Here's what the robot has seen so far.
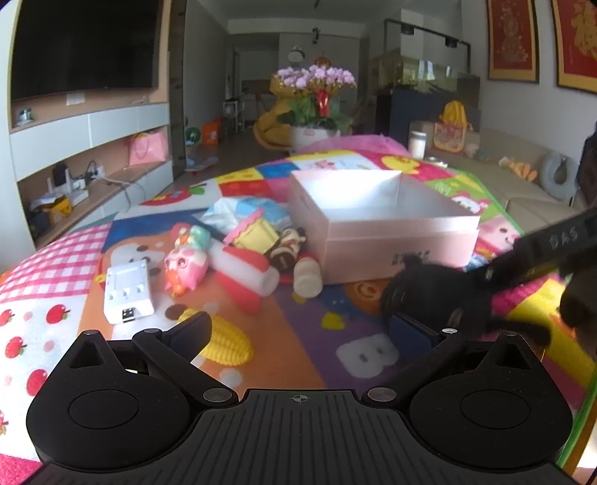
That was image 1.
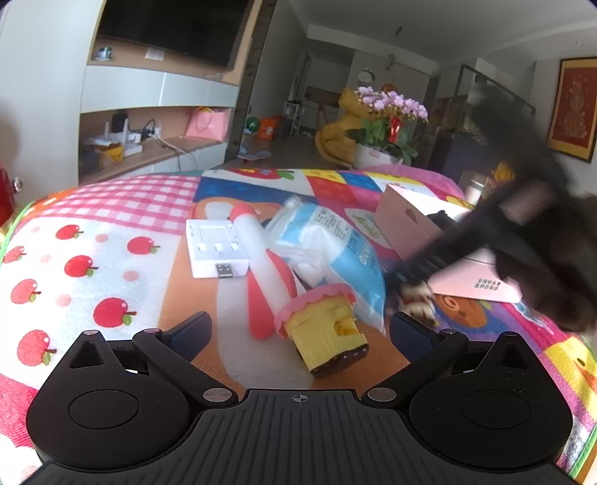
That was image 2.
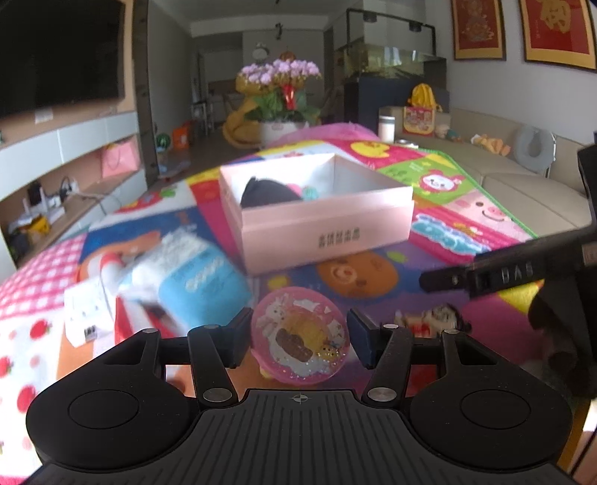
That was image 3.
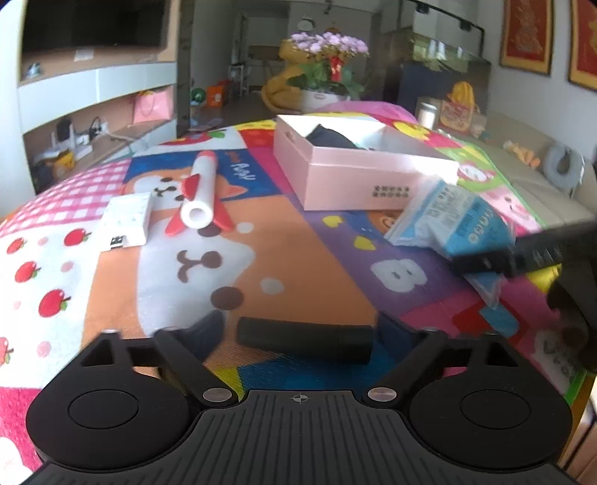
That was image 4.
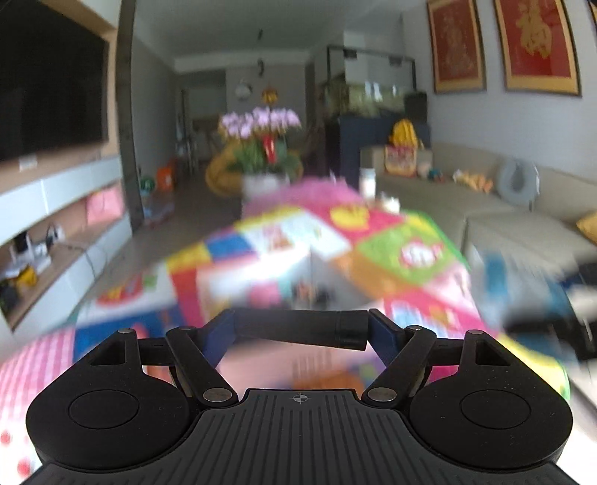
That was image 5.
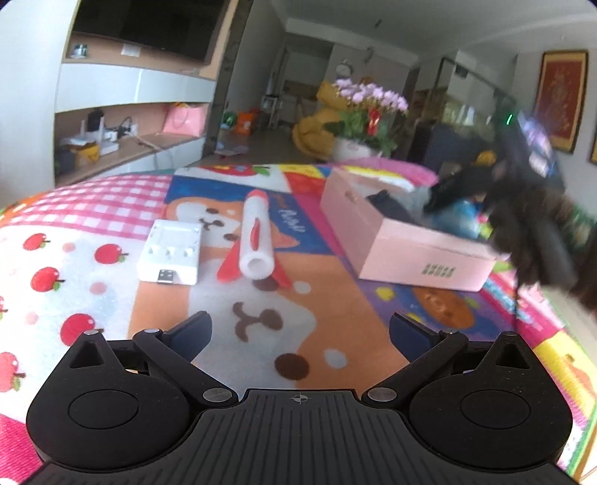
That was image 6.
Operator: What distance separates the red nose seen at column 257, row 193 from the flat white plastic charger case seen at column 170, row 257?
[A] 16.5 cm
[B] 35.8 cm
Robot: [A] 16.5 cm
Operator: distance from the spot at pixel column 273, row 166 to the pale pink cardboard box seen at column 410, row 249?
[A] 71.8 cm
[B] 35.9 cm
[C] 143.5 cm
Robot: [B] 35.9 cm
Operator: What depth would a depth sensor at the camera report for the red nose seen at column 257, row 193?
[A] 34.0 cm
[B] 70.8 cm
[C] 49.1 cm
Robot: [A] 34.0 cm
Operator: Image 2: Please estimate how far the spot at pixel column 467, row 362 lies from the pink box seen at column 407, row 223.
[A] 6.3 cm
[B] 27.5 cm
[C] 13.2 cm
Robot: [B] 27.5 cm
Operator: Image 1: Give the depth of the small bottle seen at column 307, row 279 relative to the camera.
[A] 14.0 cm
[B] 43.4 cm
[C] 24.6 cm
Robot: [C] 24.6 cm
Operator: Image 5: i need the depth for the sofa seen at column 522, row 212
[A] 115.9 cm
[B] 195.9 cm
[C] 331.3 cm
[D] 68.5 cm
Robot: [A] 115.9 cm
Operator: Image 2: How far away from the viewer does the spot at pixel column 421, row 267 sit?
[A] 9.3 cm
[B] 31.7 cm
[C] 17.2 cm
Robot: [C] 17.2 cm
